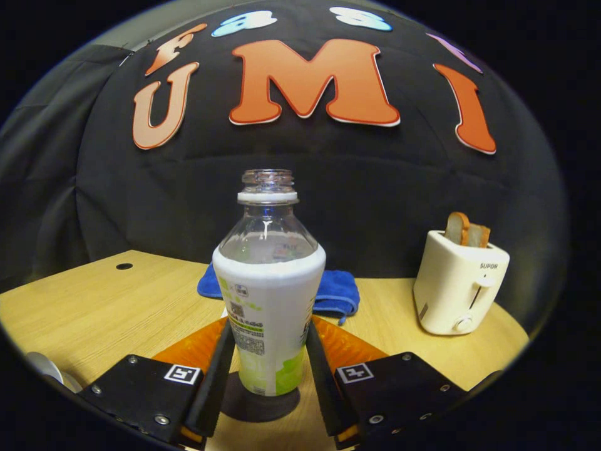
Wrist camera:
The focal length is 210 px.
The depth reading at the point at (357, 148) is 32.5 cm.
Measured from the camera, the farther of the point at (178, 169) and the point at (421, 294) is the point at (178, 169).
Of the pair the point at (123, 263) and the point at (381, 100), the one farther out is the point at (123, 263).
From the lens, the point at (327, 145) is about 33.0 cm away.
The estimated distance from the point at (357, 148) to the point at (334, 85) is 15.0 cm.
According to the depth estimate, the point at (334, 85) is 29.1 cm from the camera.
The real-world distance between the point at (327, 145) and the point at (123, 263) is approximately 59.3 cm.
